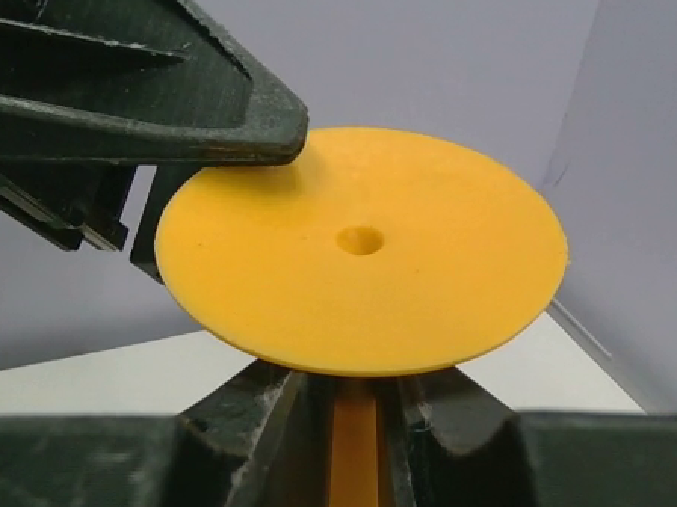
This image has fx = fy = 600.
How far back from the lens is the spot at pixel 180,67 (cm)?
13.3

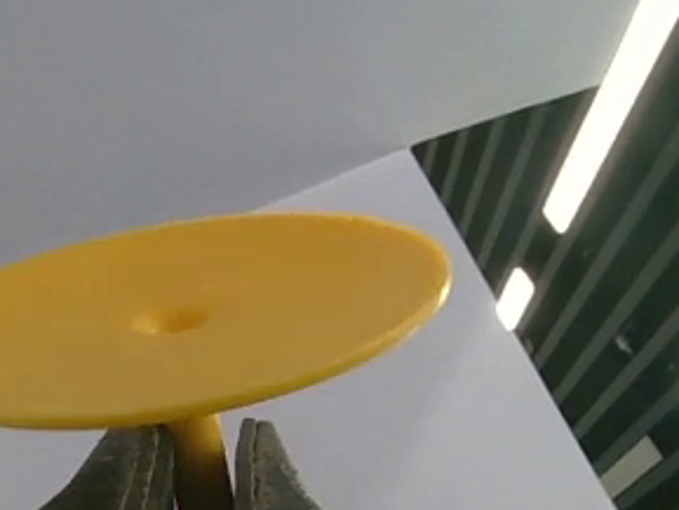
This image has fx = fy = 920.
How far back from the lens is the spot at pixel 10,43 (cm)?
70.3

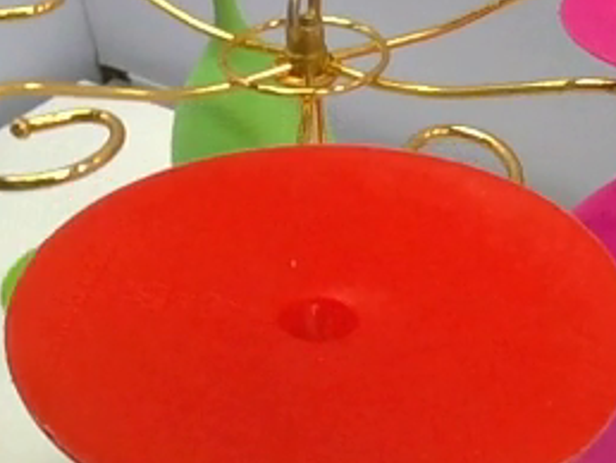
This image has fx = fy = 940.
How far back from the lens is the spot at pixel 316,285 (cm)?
11.4

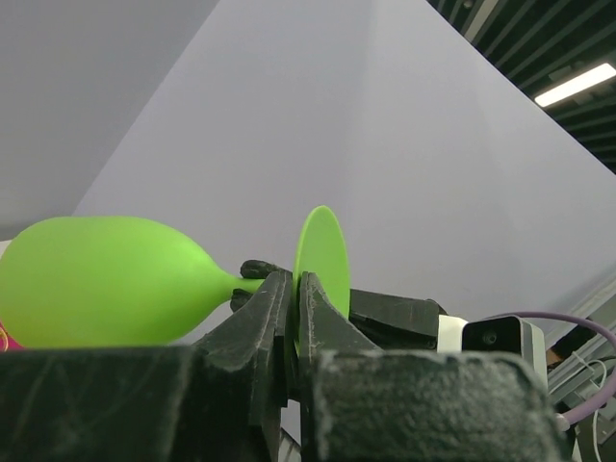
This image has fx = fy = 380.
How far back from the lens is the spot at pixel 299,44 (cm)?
78.8

